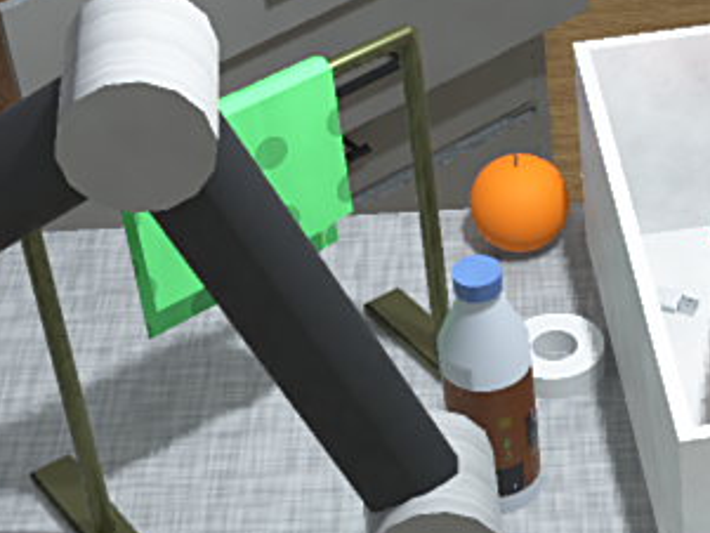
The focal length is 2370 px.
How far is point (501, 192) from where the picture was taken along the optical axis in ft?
5.498

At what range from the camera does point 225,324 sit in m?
1.690

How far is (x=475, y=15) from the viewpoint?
232.8 cm

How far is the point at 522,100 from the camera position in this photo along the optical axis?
2581 mm

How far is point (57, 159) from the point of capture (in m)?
1.096

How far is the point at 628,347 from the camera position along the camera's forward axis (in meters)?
1.516

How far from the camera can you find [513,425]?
4.815 feet
